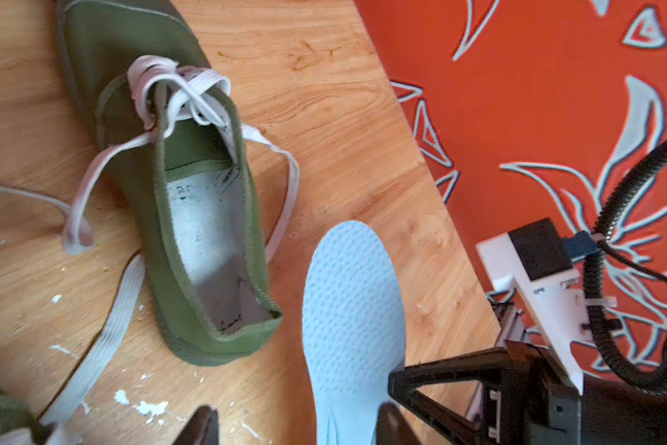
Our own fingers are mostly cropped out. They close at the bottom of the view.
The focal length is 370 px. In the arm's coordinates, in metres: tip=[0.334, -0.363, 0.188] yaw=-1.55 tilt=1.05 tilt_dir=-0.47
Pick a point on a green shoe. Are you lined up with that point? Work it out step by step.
Green shoe: at (196, 214)
Where the gripper would land if it went straight down: (114, 399)
Gap right in the picture ≈ 0.030 m
Gap up in the picture ≈ 0.112 m
Picture right, in the arm's axes = (cos(yaw), sin(yaw)) = (cos(-1.55), sin(-1.55)) = (0.021, -1.000)
Picture up, in the arm's axes = (-sin(yaw), cos(yaw)) = (1.000, 0.021)
Move = gap right * picture right + gap up * picture up = 0.030 * (0.021, -1.000) + 0.112 * (1.000, 0.021) = (0.113, -0.028) m
Target = tip + move = (0.334, -0.363) + (0.113, -0.028) = (0.447, -0.391) m
Distance to move = sqrt(0.113^2 + (-0.028)^2) = 0.116 m
Lined up (within 0.02 m)? 0.116 >= 0.02, so no
